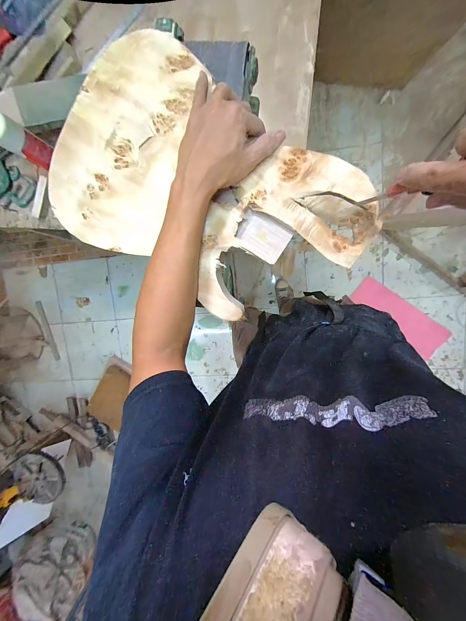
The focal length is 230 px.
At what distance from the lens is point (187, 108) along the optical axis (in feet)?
1.028

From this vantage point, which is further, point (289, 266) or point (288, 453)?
point (289, 266)

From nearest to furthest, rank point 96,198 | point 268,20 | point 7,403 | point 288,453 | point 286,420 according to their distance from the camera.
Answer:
point 288,453
point 286,420
point 96,198
point 268,20
point 7,403

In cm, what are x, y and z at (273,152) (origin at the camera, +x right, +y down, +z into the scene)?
(5.4, -21.0, 30.6)

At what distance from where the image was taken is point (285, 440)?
192mm

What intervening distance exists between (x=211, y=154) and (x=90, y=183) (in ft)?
0.656

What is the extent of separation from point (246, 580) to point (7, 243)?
1.980 m

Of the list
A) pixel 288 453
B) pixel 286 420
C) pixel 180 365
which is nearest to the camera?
pixel 288 453

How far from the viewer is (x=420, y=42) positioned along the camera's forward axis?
73.6cm

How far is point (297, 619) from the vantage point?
0.201 ft

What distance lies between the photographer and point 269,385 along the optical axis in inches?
10.92

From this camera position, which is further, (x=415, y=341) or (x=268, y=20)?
(x=415, y=341)

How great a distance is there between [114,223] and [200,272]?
0.494 ft

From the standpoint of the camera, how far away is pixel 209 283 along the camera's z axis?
0.344 m

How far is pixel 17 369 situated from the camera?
1.479 metres

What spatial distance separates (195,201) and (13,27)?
2.893 ft

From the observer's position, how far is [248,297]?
1.353 meters

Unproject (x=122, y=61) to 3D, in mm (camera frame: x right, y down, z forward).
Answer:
(-152, -345, 319)

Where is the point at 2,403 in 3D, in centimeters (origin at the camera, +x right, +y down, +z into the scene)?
(-142.5, 57.4, 142.6)

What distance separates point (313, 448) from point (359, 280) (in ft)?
4.135

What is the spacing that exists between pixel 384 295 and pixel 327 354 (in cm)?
112.1

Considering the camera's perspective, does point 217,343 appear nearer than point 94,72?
No

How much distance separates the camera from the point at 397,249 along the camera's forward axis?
1.190 m
